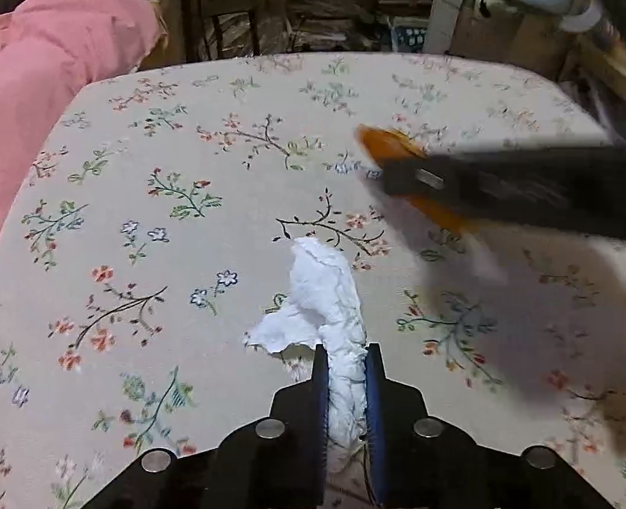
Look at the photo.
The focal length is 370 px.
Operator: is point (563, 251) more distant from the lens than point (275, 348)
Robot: Yep.
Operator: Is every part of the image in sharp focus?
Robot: No, the dark object with an orange part on the right side is noticeably blurred.
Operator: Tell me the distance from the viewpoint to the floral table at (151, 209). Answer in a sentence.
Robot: The picture puts the floral table at (151, 209) at a depth of 17.7 cm.
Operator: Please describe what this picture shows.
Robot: A black gripper holds a twisted piece of white tissue above a table surface with a floral pattern, while a blurred dark object with an orange part appears on the right and pink fabric is visible at the upper left.
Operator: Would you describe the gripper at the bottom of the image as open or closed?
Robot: Closed around an item
